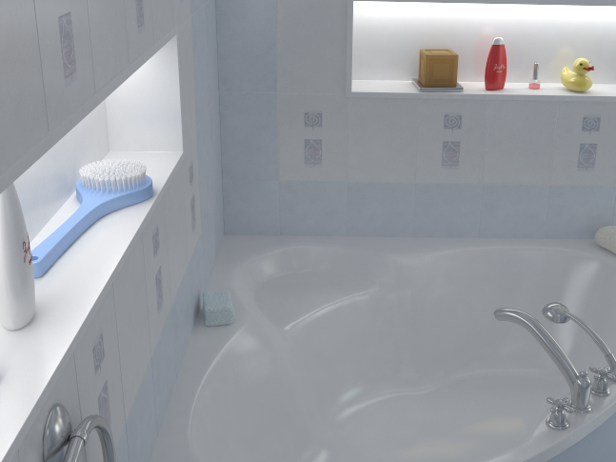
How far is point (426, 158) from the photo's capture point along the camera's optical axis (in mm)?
3085

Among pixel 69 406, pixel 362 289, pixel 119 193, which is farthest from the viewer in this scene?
pixel 362 289

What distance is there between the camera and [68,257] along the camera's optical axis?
1662mm

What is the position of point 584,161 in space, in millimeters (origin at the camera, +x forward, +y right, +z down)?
(3066, 1022, -257)

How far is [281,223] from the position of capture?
3201 mm

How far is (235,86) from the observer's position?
301 cm

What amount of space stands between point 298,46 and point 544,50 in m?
0.93

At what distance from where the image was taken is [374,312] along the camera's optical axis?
299 cm

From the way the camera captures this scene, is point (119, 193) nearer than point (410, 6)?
Yes

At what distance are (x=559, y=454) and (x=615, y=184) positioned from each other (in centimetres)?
137

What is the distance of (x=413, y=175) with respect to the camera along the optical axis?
3.11 meters

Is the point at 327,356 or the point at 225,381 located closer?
the point at 225,381

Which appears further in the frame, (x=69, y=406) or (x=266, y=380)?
(x=266, y=380)

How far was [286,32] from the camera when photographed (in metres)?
2.93

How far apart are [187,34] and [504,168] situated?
1.32 m

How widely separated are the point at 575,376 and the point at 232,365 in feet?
3.12

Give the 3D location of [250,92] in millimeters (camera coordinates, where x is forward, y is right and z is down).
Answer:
(3015, -202, -492)

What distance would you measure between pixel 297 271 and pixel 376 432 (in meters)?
0.67

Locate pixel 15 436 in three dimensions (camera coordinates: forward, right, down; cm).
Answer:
(113, -38, 27)

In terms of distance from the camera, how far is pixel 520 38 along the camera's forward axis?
3.09 metres

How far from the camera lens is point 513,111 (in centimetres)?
301

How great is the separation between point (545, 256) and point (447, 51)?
0.84m

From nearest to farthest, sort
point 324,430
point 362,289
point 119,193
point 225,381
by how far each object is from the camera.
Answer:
point 119,193 → point 225,381 → point 324,430 → point 362,289
